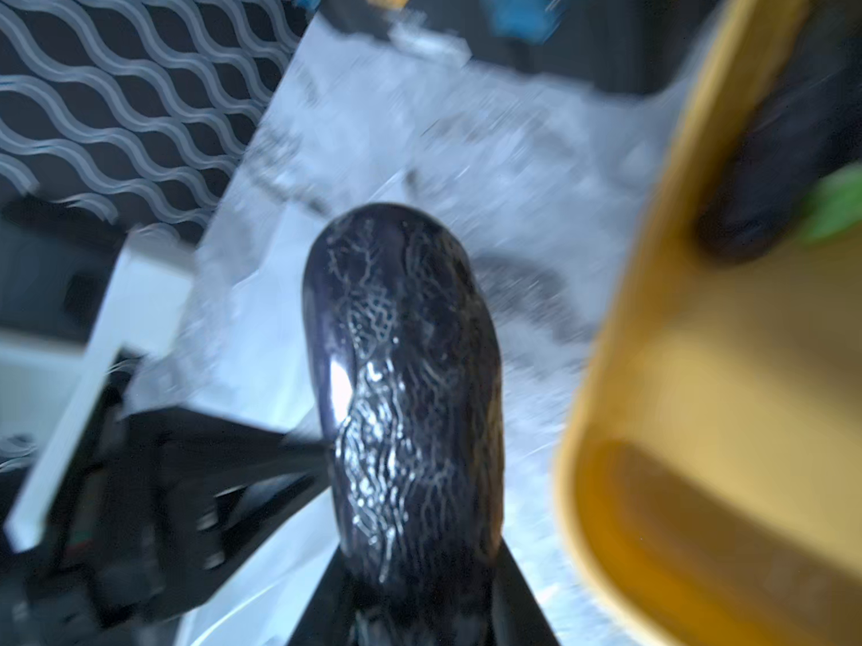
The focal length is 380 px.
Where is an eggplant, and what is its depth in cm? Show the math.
Location: (405, 368)
Endpoints: (326, 458), (503, 435)
Span in the image = √((503 − 326)² + (458 − 435)²) = 178 px
True span ≈ 3.4 cm
Distance from the camera = focal length × true span ÷ span in the image = 380 × 3.4 ÷ 178 = 7.3 cm
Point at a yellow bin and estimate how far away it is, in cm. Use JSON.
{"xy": [725, 446], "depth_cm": 19.8}
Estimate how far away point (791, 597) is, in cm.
17.5
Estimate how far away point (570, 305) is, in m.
0.25
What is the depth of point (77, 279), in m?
0.12
